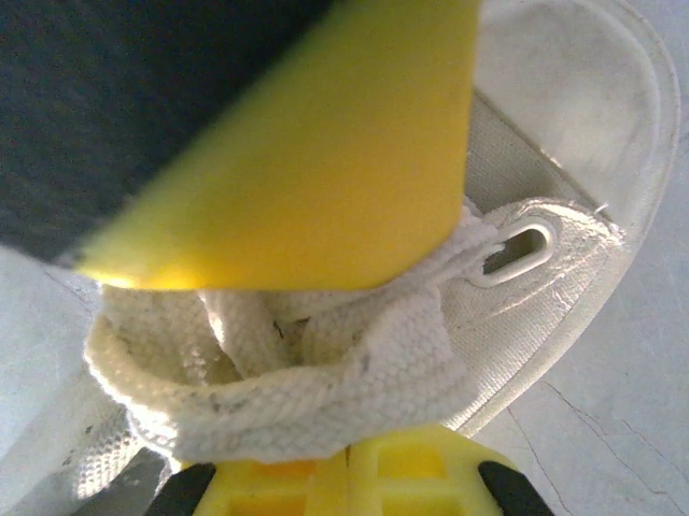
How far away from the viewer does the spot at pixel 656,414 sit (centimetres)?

roughly 14.1cm

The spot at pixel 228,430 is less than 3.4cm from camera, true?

no

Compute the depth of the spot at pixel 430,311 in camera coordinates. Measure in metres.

roughly 0.064m

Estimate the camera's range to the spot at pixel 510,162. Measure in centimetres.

roughly 10.6cm

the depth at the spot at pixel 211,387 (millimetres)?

roughly 56mm

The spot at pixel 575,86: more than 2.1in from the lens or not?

yes

